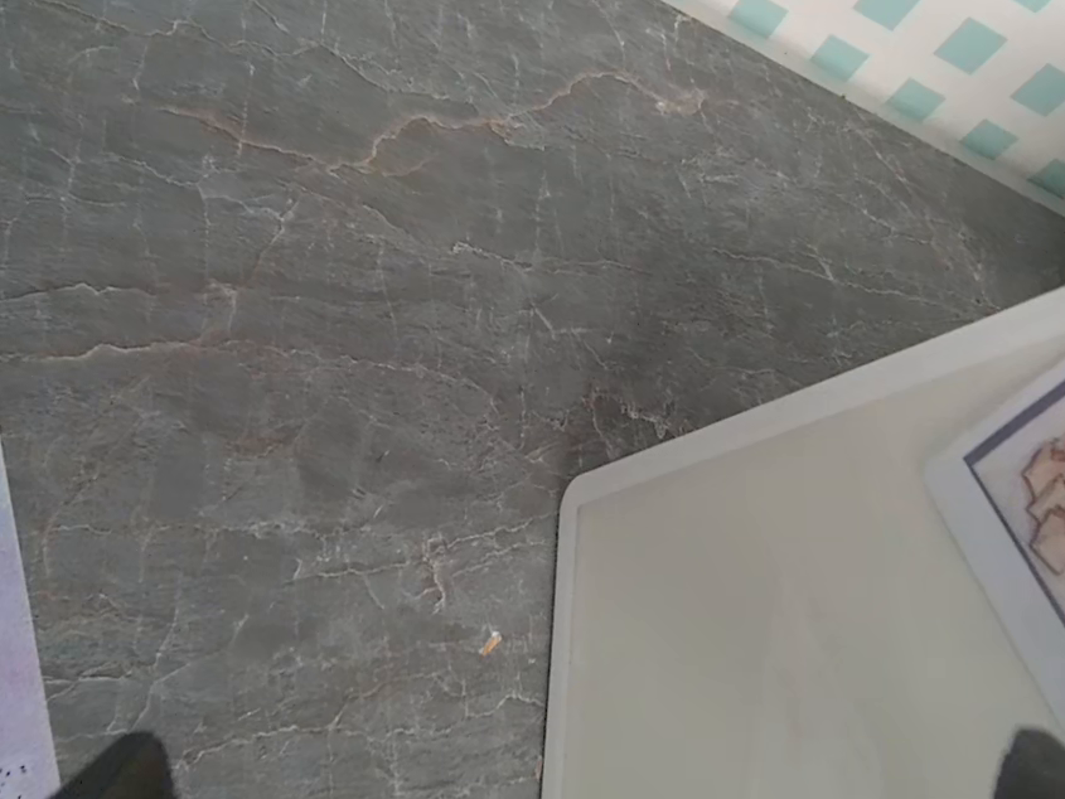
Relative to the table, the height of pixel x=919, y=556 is thirteen centimetres.
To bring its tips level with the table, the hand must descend nineteen centimetres.
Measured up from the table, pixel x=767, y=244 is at zero centimetres.
